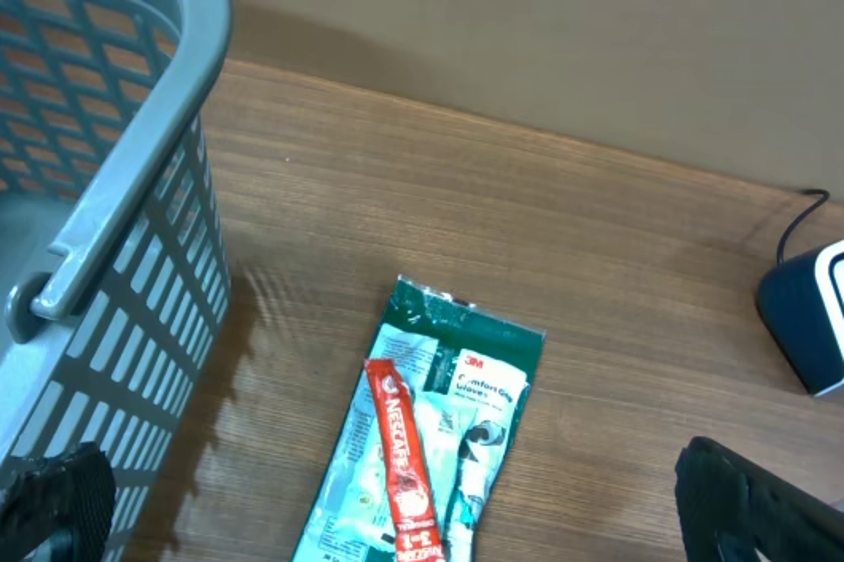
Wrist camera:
[INFO] the grey lattice basket @ (64, 271) horizontal side vs hand: Left.
[INFO] the green plastic packet @ (464, 352) horizontal side vs hand: Right.
[INFO] the grey lattice basket @ (64, 271) ahead of fingertips along the gripper's pointing direction: 0.07 m.
[INFO] gripper advance to level with the green plastic packet @ (464, 352): 0.29 m.
